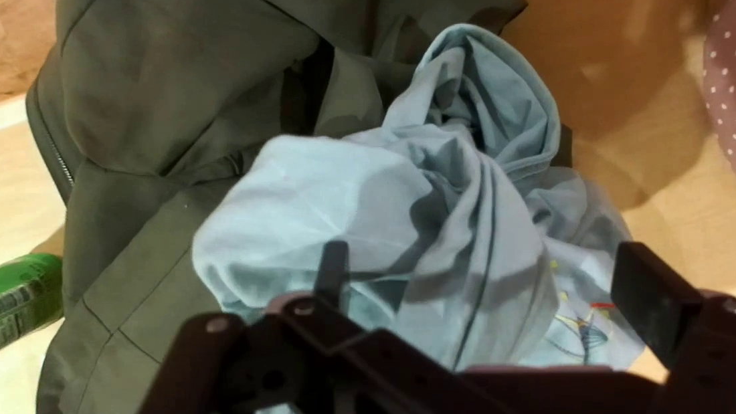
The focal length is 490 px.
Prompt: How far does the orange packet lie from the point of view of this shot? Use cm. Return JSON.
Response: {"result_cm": null}

Prompt: Is a dark green jacket in the frame? Return JSON.
Response: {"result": true}

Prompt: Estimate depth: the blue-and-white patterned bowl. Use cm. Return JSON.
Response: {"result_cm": null}

Prompt: Let me check the distance from point (55, 320) to point (616, 358). Use cm. Return JSON.
Response: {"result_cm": 47.2}

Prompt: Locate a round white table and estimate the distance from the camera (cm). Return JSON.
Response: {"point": null, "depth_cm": null}

Prompt: Please compute the straight-line distance between the green can at (11, 299) and point (414, 258). Use cm. Return JSON.
Response: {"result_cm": 38.6}

Prompt: From where the camera sits, does point (324, 345) lie nearer than point (127, 108)? Return JSON.
Response: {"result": true}

